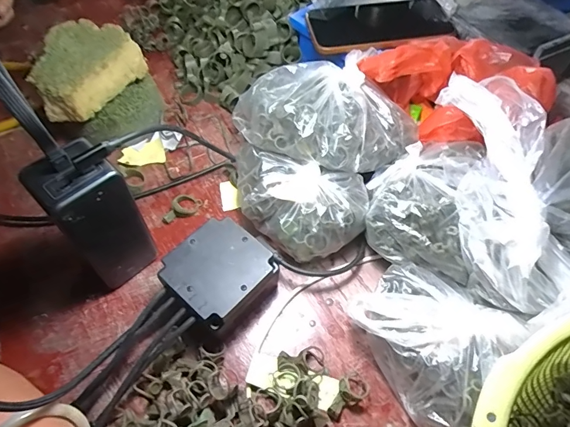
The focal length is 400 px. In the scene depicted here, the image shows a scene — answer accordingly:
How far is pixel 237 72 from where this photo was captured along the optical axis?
0.508 m

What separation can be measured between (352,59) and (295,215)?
0.618ft

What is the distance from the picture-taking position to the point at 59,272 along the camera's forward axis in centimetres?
37.2

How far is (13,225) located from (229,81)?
0.286 metres

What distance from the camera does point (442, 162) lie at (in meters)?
0.363

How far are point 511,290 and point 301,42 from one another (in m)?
0.379

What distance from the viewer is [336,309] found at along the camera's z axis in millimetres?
368

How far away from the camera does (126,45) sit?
0.415 m

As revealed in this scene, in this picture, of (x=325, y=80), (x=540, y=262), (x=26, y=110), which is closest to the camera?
(x=26, y=110)

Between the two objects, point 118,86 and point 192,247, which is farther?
point 118,86

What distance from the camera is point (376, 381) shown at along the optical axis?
0.333 metres

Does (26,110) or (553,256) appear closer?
(26,110)

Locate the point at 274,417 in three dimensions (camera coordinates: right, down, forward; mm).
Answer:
(-8, 157, 311)

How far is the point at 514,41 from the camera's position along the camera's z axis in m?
0.451

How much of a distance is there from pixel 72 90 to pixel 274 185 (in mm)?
217

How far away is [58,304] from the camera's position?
363 millimetres

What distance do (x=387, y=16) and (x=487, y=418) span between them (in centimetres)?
61.1

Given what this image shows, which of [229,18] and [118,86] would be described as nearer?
[118,86]

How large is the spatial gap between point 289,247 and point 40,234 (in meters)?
0.248

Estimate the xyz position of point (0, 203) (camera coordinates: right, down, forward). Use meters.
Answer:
(-0.293, -0.010, 0.416)

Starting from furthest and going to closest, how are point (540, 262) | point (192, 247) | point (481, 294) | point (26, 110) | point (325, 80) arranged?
point (325, 80), point (192, 247), point (481, 294), point (540, 262), point (26, 110)

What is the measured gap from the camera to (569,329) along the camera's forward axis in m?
0.219

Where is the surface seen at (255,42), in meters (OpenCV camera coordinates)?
(-0.036, -0.208, 0.491)
